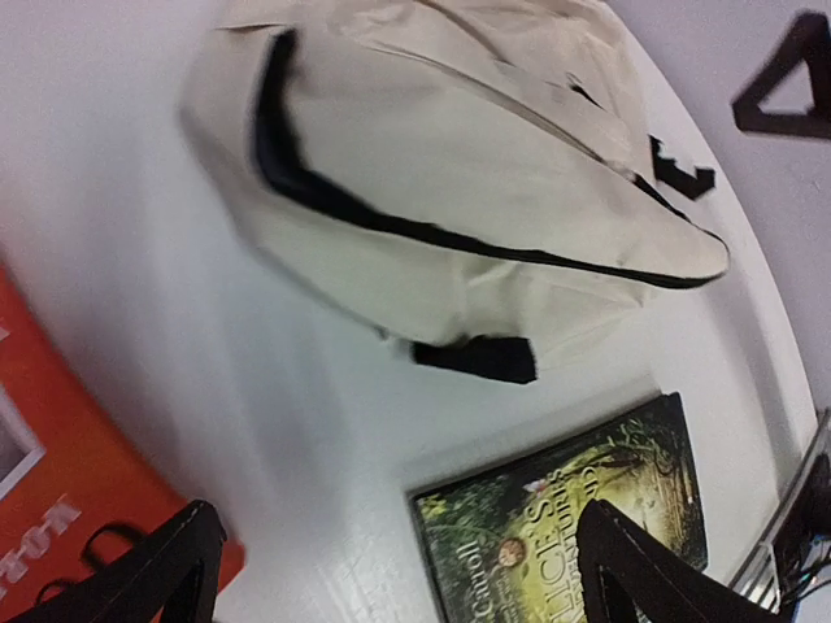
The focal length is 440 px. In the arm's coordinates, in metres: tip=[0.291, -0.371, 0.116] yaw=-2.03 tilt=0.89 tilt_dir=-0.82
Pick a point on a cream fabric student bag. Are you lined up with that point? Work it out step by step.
Cream fabric student bag: pixel (439, 158)
Going straight down, the gripper lands at: (310, 494)
Error right in the image ≈ 0.022 m
Error up in the image ≈ 0.123 m
Image right, in the arm's axes = (cos(yaw), sin(yaw)) = (cos(-2.03), sin(-2.03)) = (-0.443, -0.896)
Image up, in the arm's axes = (-sin(yaw), cos(yaw)) = (0.896, -0.443)
Move = error right × image right + error up × image up = 0.022 × (-0.443, -0.896) + 0.123 × (0.896, -0.443) = (0.100, -0.074) m
Goal = tip + move = (0.291, -0.371) + (0.100, -0.074) = (0.391, -0.445) m
Length of the move = √(0.100² + (-0.074)²) = 0.124 m
Lined up (within 0.02 m)? 0.124 ≥ 0.02, so no
